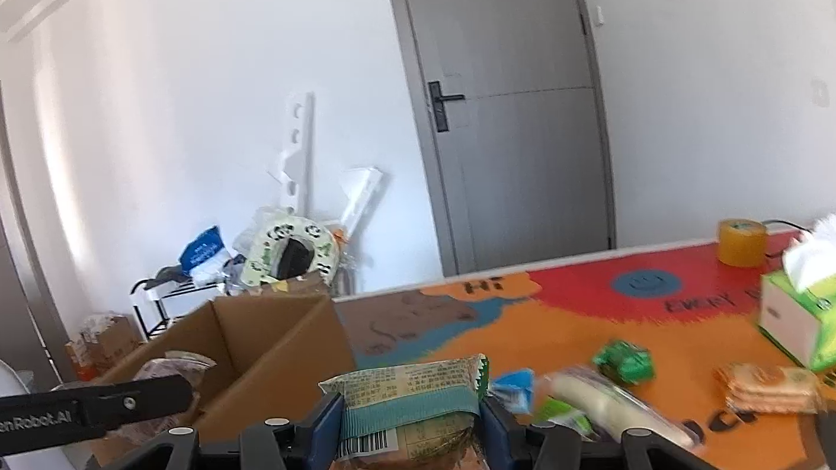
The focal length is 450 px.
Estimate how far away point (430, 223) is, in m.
2.034
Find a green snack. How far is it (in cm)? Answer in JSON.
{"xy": [625, 363], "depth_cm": 32.1}
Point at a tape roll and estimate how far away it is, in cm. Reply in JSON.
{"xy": [744, 239], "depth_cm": 47.0}
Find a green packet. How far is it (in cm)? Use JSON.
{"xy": [382, 397], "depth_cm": 13.2}
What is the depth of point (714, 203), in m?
1.079
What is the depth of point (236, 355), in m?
0.452
